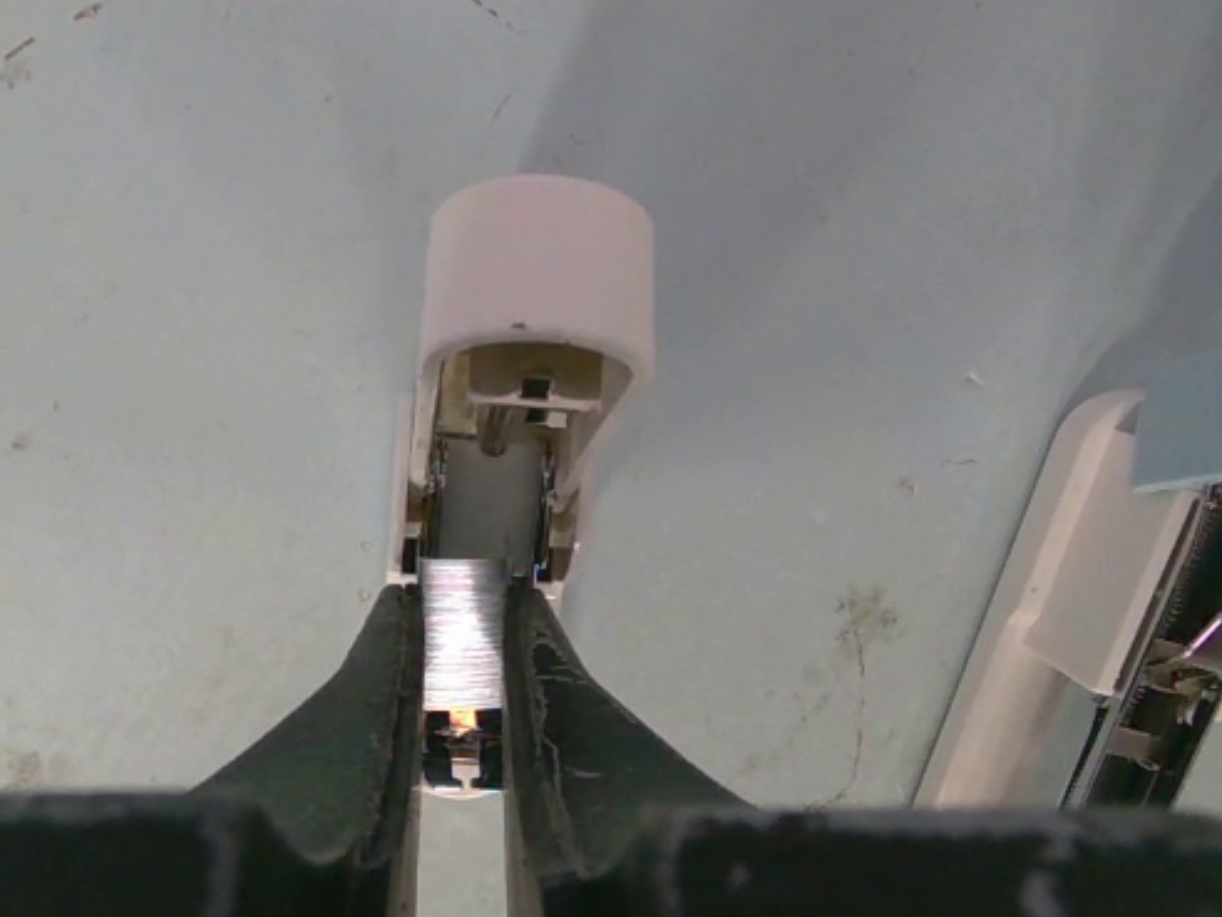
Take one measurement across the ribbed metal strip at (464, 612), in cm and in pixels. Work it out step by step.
Real size ≈ 2.0 cm
Endpoints: (464, 560), (464, 709)
Apparent size = 709 - 560 = 149 px
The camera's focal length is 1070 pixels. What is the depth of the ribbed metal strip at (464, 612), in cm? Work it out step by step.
Distance from the camera = focal length × real size / apparent size = 1070 × 2.0 / 149 = 14.4 cm
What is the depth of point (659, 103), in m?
0.16
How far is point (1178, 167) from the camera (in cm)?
16.3
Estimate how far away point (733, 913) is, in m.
0.03
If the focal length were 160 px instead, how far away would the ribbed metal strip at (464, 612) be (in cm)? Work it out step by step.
Distance from the camera = focal length × real size / apparent size = 160 × 2.0 / 149 = 2.1 cm
